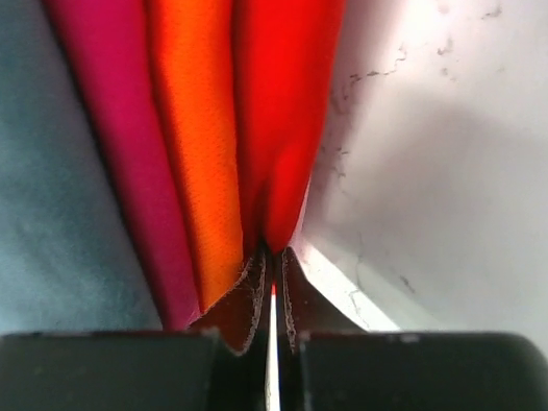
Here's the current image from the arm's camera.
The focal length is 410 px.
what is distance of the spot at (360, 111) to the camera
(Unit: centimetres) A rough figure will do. About 13 centimetres.
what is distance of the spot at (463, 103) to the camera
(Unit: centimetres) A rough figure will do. About 10 centimetres.
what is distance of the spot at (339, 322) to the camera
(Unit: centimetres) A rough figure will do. About 8 centimetres.
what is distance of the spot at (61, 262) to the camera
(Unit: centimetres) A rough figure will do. About 10 centimetres.
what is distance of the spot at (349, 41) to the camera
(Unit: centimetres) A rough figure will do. About 12 centimetres.
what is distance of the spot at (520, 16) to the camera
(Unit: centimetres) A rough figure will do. About 8 centimetres.
